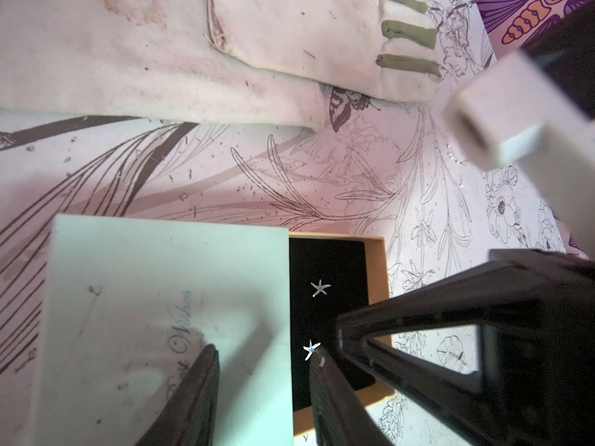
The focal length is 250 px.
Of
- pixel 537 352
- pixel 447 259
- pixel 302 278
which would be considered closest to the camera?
pixel 537 352

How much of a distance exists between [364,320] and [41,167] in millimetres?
159

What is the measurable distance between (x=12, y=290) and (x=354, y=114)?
0.773 feet

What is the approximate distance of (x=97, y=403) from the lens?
7.2cm

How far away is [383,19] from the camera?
0.785ft

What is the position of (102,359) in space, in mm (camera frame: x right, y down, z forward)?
(-63, 42, 74)

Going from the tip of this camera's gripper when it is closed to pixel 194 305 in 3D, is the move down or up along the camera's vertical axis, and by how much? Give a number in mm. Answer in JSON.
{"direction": "up", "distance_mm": 19}

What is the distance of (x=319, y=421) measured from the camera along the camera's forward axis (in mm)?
85

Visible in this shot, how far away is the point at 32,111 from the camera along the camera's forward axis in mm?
94

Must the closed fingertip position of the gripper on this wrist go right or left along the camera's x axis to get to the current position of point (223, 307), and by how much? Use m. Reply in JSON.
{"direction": "left", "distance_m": 0.018}

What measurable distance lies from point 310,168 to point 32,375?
0.175 meters

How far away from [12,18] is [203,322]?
14.0 centimetres

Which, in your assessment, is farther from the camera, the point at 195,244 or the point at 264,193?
the point at 264,193

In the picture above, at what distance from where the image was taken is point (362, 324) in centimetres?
12.5

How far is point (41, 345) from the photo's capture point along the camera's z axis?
6.6 cm

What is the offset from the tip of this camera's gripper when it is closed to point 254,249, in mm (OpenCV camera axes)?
(-7, -38, 15)

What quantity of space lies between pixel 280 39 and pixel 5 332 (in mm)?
202

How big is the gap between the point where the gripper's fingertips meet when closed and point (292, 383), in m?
0.046

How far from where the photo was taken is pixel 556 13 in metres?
0.395

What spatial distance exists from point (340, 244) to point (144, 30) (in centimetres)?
15.2

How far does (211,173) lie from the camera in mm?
139

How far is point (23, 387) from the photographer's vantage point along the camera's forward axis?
8.5 cm

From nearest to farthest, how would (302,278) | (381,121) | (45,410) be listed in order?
1. (45,410)
2. (302,278)
3. (381,121)

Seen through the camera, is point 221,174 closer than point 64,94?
No

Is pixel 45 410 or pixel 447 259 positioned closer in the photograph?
pixel 45 410

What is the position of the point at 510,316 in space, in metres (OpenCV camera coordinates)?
(0.072, 0.030, 0.097)

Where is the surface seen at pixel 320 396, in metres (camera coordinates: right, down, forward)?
(0.007, 0.051, 0.081)
